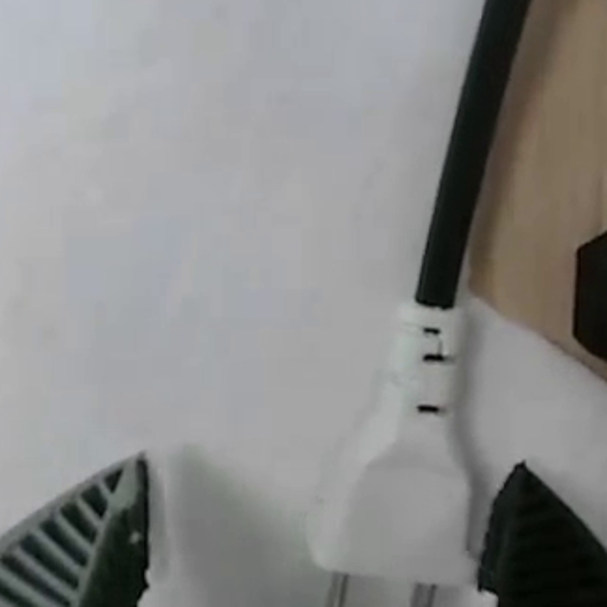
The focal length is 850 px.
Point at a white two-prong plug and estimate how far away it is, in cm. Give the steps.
Pixel: (392, 504)
Edges: (322, 486), (468, 479)
Span in pixels = √((468 − 322)² + (486 − 479)²) = 146 px
Real span ≈ 2.1 cm
Depth = focal length × real span ÷ span in pixels = 850 × 2.1 ÷ 146 = 12.2 cm
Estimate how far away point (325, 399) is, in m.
0.125
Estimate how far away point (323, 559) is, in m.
0.132
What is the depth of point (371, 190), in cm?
11.4
